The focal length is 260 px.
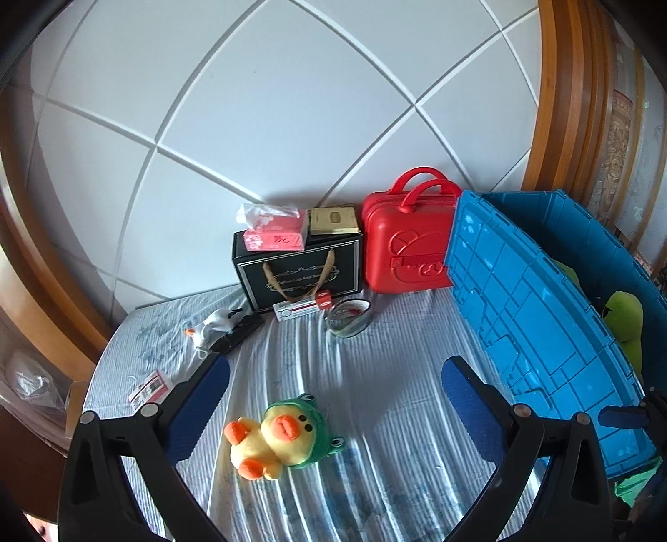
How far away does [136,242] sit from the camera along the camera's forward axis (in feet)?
1.75

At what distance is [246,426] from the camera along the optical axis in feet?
1.21

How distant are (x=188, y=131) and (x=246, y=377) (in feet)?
1.80

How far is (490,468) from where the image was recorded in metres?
0.33

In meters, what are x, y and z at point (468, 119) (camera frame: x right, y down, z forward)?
(0.372, -0.448, 0.528)

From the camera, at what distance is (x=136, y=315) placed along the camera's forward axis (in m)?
0.64

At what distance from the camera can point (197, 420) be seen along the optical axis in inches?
3.09

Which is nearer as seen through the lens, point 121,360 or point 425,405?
point 425,405

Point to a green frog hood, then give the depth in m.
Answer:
(321, 435), 0.359 m

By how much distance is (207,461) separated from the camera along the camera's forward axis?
36.9 centimetres

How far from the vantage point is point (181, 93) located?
1.136ft

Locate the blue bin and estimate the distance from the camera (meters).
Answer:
(537, 316), 0.294 meters

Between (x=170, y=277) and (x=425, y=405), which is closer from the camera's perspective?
(x=425, y=405)

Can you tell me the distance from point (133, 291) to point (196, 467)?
0.56 metres

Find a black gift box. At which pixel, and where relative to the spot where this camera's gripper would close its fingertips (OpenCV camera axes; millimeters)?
(298, 267), offset (-74, -69, 423)

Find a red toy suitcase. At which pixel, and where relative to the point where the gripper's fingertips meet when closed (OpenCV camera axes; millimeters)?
[411, 246], offset (168, -112, 401)

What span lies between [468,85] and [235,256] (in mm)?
731

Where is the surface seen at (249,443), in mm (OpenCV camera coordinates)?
(-136, 260, 340)

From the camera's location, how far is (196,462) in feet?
1.19

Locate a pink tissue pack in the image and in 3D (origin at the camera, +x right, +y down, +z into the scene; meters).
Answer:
(273, 233), at (-0.113, -0.094, 0.474)

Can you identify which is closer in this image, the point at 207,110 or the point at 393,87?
the point at 207,110

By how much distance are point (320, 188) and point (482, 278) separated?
41.9 centimetres
